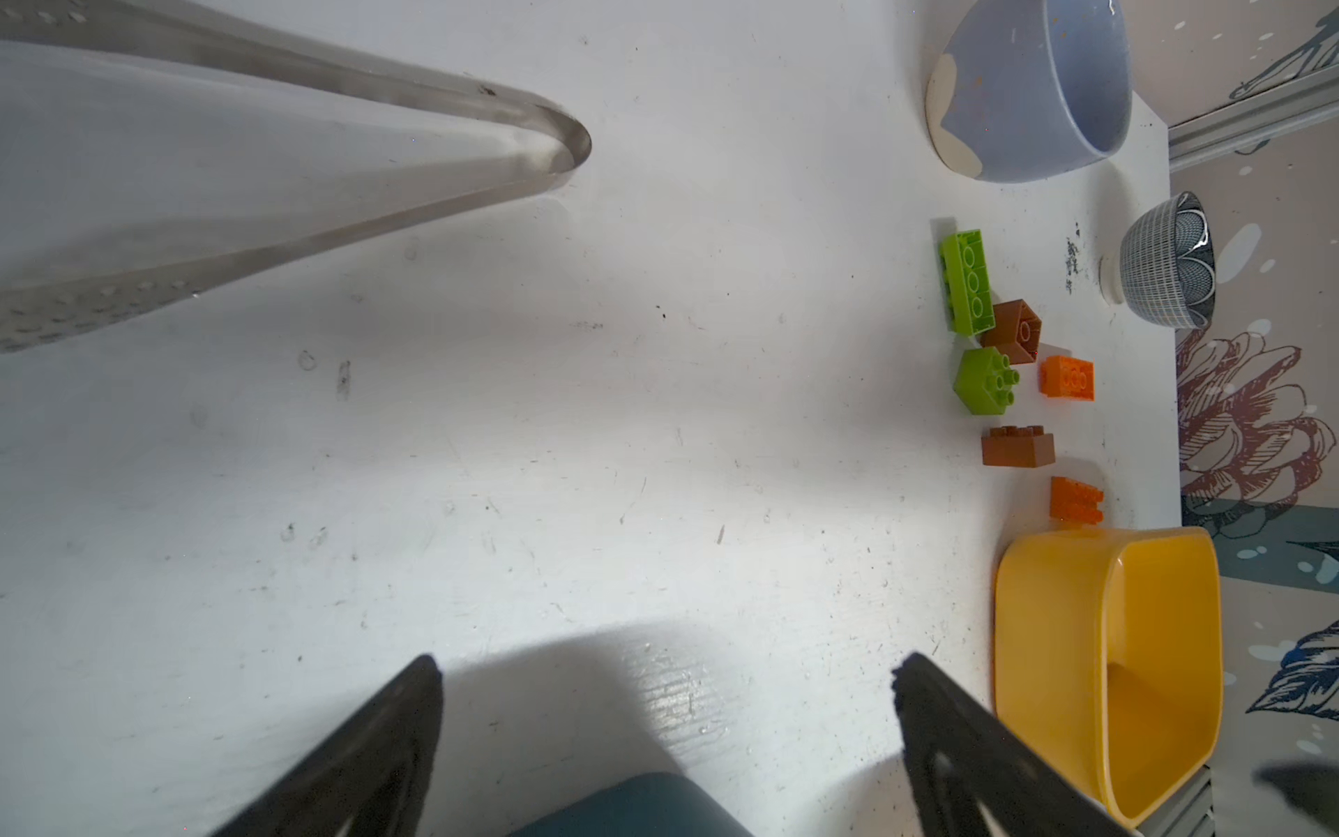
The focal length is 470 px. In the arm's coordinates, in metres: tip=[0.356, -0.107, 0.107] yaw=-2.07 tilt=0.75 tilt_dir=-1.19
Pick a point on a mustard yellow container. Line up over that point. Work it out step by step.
Mustard yellow container: pixel (1067, 684)
Where the gripper would land: (531, 575)
Gap right in the image ~ 0.309 m
Gap up in the image ~ -0.088 m
Image right, in the arm's axes = (cos(yaw), sin(yaw)) = (cos(-2.07), sin(-2.07)) = (-0.479, -0.878)
Image up, in the arm's axes = (-sin(yaw), cos(yaw)) = (0.878, -0.479)
Move = gap right * image right + gap up * image up = 0.309 * (-0.479, -0.878) + (-0.088) * (0.878, -0.479) = (-0.225, -0.229) m
Goal = tip + move = (0.356, -0.107) + (-0.225, -0.229) = (0.131, -0.336) m
Distance to move = sqrt((-0.225)**2 + (-0.229)**2) = 0.321 m
Lined up to begin with (within 0.02 m)? 0.321 >= 0.02, so no
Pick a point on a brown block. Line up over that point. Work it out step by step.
Brown block: pixel (1015, 446)
Where the gripper would land: (531, 575)
Gap right in the image ~ 0.314 m
Gap up in the image ~ 0.046 m
Image right, in the arm's axes = (cos(yaw), sin(yaw)) = (cos(-2.07), sin(-2.07)) = (-0.479, -0.878)
Image up, in the arm's axes = (-sin(yaw), cos(yaw)) = (0.878, -0.479)
Move = gap right * image right + gap up * image up = 0.314 * (-0.479, -0.878) + 0.046 * (0.878, -0.479) = (-0.110, -0.298) m
Goal = tip + move = (0.356, -0.107) + (-0.110, -0.298) = (0.246, -0.405) m
Distance to move = sqrt((-0.110)**2 + (-0.298)**2) = 0.318 m
Lined up to begin with (within 0.02 m)? 0.318 >= 0.02, so no
